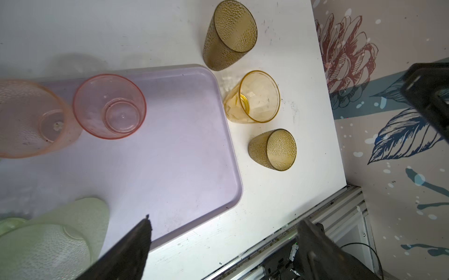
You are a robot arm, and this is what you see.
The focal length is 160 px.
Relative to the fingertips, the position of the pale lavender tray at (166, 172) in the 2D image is higher.
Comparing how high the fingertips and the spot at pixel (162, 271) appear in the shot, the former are higher.
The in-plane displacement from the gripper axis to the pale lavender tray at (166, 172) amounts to 9.9 cm left and 9.1 cm down.
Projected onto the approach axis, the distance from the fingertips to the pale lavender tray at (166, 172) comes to 16.4 cm.
